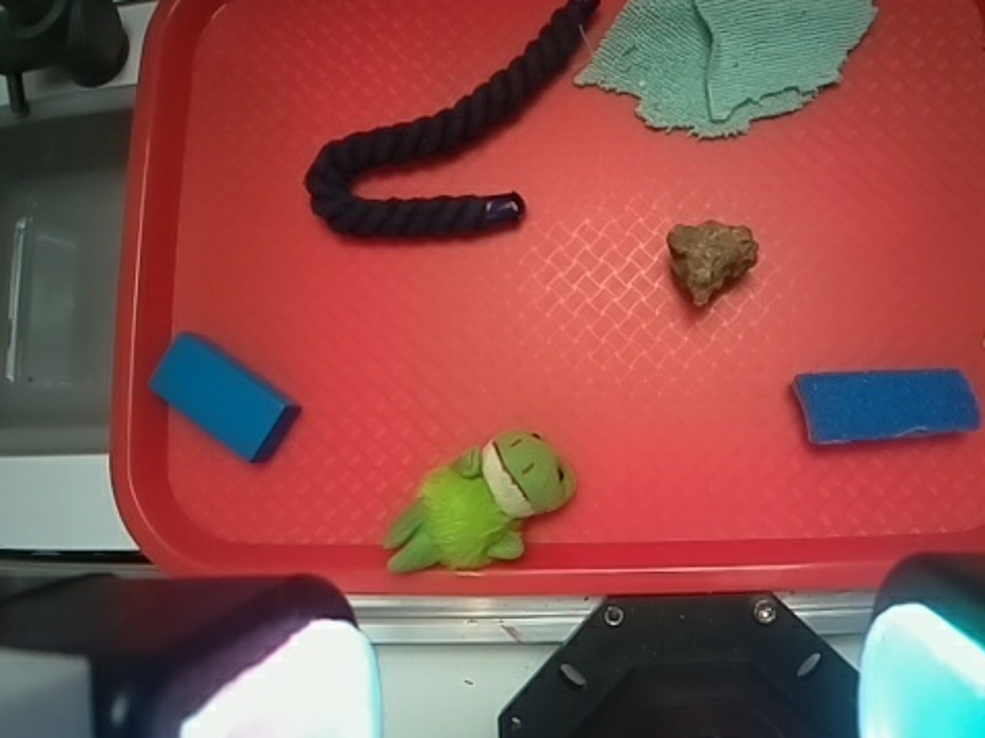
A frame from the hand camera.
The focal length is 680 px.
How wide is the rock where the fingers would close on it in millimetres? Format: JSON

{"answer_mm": 36}

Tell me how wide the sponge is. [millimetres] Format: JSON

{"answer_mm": 29}

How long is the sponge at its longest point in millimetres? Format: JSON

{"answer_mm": 76}

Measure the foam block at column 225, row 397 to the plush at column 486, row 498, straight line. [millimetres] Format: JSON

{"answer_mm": 124}

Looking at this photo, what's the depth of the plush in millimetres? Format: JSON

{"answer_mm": 259}

